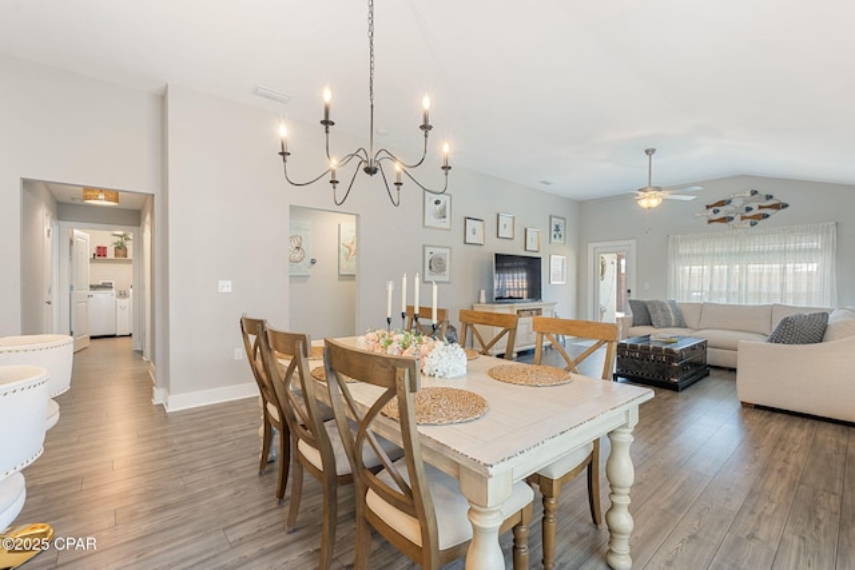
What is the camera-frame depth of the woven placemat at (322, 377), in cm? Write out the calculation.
Edge pixels: (314, 368), (356, 382)
Real size across the line of sight ≈ 20.8 cm
Apparent size = sqrt((356 - 314)^2 + (382 - 368)^2) = 44 px
Focal length ≈ 390 px
Distance from the camera = focal length * real size / apparent size = 390 * 20.8 / 44 = 184.4 cm
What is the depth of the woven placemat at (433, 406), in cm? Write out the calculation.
Edge pixels: (383, 406), (487, 406)
Real size across the line of sight ≈ 36.7 cm
Apparent size = 487 - 383 = 104 px
Distance from the camera = focal length * real size / apparent size = 390 * 36.7 / 104 = 137.6 cm
